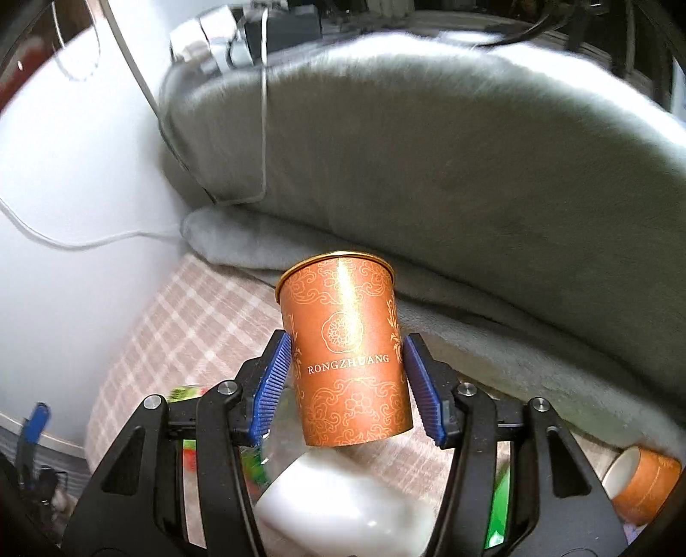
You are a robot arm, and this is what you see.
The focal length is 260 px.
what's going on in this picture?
a black gripper with blue pads is holding an orange patterned cup above a checkered cloth, with grey fabric behind it and a few other items lying around.

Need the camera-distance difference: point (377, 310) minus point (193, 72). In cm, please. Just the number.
-14.1

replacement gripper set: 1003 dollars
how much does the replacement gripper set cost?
it costs 1003 dollars.

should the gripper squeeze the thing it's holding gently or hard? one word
gently

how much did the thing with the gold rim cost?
i can't tell what it cost from the photo.

